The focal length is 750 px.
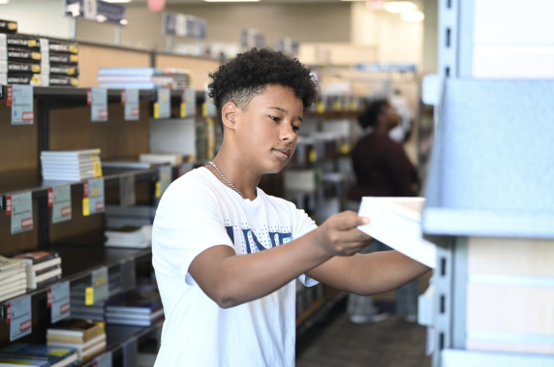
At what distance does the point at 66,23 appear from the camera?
14904 millimetres

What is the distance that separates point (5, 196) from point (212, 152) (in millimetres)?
2085

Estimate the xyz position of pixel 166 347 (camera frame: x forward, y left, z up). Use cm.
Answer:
(164, 24, -36)

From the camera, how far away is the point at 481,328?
3.41 ft

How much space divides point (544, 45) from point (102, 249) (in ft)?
9.93

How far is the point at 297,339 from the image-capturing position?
563 centimetres

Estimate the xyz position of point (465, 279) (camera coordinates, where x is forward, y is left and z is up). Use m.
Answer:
(1.03, -0.26, -0.13)

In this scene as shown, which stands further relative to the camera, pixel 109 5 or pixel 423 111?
pixel 423 111

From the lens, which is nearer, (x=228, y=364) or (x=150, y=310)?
(x=228, y=364)

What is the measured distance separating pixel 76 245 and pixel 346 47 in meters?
8.39

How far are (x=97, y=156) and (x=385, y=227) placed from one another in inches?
97.0

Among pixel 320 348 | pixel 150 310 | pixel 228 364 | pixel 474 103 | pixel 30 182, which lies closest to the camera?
pixel 474 103

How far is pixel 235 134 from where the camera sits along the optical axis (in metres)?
1.74

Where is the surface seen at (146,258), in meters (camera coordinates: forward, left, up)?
(3.81, 0.67, -0.38)

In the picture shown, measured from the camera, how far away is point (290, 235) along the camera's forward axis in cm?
181

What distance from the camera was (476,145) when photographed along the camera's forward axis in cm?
102

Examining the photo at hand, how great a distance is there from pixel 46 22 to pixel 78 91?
12.5 meters

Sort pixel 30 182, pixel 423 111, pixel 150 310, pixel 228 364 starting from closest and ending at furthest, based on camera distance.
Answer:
pixel 228 364
pixel 30 182
pixel 150 310
pixel 423 111

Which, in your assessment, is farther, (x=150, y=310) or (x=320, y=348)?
(x=320, y=348)

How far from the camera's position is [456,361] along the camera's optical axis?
39.9 inches

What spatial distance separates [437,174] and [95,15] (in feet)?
11.3

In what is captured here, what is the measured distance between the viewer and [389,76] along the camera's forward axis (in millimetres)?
9607

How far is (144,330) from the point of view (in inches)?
145
